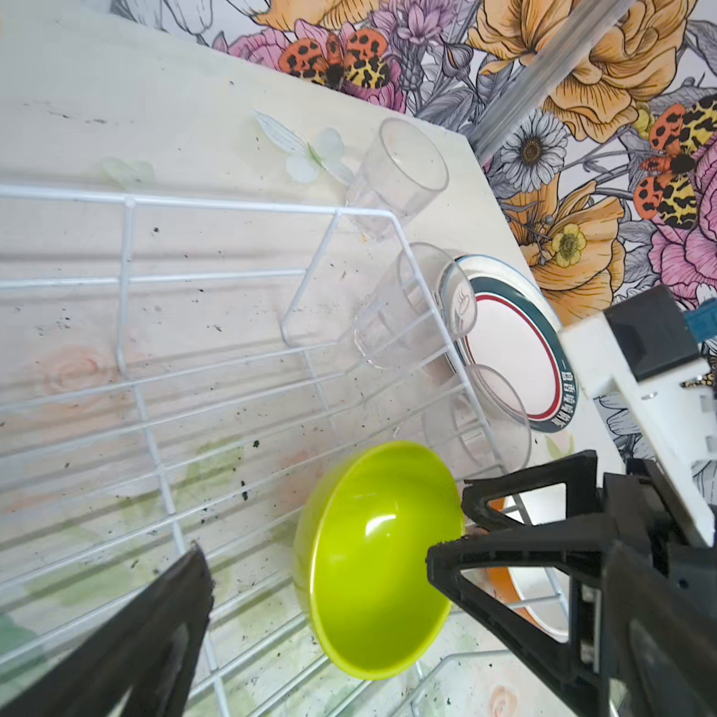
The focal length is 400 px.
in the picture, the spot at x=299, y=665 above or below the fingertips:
Below
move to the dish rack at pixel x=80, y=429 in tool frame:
Left by 18.5 centimeters; down by 5.5 centimeters; forward by 12.5 centimeters
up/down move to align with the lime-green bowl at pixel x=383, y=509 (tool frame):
Down by 11.4 centimeters
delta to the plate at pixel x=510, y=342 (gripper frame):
Right by 11.9 centimeters; down by 11.5 centimeters; forward by 35.0 centimeters
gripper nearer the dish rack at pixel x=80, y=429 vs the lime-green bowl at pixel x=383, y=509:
The lime-green bowl
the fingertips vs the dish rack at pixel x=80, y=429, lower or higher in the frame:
Lower
